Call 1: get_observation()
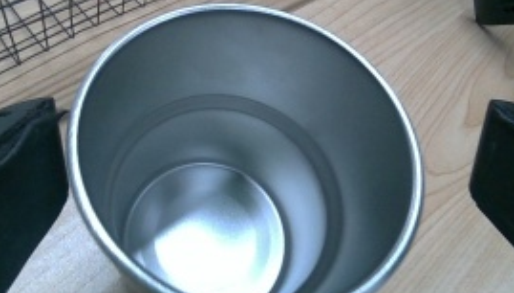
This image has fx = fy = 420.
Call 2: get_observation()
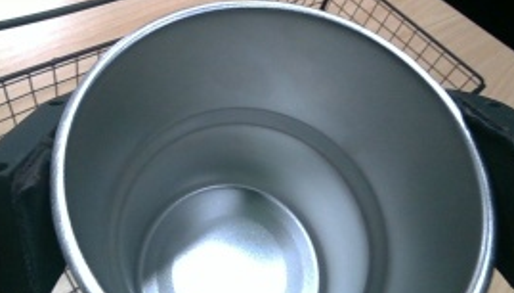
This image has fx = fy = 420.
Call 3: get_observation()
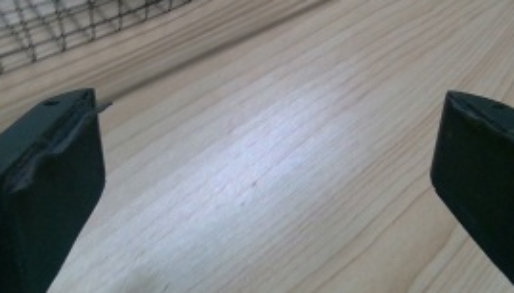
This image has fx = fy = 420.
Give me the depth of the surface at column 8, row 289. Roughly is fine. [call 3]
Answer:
7 cm
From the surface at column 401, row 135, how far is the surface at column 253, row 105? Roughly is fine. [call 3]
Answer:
7 cm
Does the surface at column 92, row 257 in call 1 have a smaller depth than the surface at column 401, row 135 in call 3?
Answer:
Yes
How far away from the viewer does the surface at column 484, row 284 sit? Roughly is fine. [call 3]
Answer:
16 cm
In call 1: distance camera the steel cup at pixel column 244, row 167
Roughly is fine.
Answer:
17 cm
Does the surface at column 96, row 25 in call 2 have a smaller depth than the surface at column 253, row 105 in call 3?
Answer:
No
